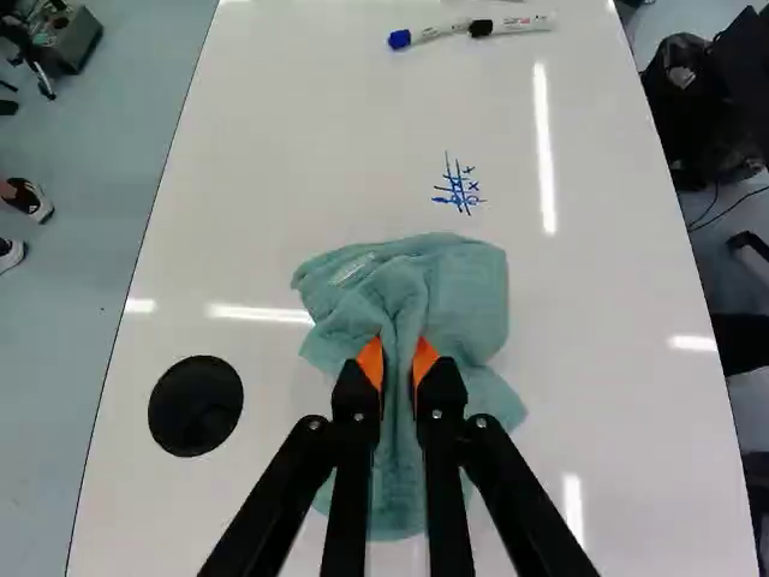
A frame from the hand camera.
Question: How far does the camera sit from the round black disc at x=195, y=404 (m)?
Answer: 0.269

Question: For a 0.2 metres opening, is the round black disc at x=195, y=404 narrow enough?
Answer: yes

